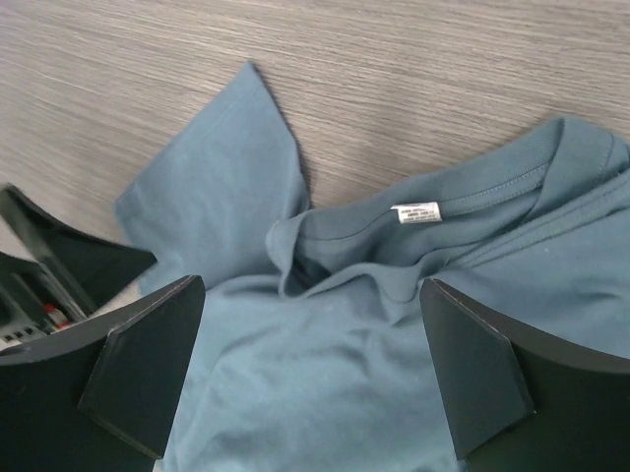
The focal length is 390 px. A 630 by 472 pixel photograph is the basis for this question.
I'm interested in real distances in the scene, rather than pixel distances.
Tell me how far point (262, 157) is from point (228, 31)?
0.340ft

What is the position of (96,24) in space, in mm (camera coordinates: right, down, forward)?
(-205, -197, 355)

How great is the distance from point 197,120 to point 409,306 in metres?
0.23

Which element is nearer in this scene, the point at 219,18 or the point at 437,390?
the point at 437,390

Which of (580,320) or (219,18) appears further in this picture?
(219,18)

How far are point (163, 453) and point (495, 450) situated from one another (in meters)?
0.09

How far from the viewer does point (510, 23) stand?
0.736 ft

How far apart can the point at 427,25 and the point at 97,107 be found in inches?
12.02

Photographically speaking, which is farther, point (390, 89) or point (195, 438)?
point (195, 438)

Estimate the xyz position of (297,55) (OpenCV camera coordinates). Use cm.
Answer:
(-1.4, -13.1, 27.9)

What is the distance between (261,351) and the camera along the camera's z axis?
0.974 feet

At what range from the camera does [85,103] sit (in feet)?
1.22

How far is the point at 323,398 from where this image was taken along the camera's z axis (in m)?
0.30

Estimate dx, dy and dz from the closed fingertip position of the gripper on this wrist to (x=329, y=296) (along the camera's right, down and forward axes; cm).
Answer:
(1.1, 2.1, 9.6)

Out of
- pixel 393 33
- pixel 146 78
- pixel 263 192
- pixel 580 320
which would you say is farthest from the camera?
pixel 146 78

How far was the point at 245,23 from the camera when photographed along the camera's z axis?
294 mm

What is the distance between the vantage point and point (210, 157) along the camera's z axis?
318 mm

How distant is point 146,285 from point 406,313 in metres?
0.25

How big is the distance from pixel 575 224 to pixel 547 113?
66 millimetres

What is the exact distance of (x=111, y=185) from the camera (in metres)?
0.37

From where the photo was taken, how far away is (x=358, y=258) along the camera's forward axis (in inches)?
9.82

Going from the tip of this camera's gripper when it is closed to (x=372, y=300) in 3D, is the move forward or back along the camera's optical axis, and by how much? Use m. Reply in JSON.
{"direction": "forward", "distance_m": 0.095}

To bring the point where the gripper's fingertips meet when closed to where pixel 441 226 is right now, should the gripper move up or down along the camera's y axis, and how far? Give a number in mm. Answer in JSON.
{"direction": "up", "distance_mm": 24}

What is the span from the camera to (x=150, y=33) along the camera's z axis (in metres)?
0.33

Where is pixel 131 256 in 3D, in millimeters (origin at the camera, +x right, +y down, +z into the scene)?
(-148, 17, 308)

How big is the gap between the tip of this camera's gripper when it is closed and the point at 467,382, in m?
0.07

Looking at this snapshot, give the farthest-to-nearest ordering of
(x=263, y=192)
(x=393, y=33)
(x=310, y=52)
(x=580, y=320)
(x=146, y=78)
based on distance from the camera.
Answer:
(x=146, y=78), (x=263, y=192), (x=310, y=52), (x=393, y=33), (x=580, y=320)
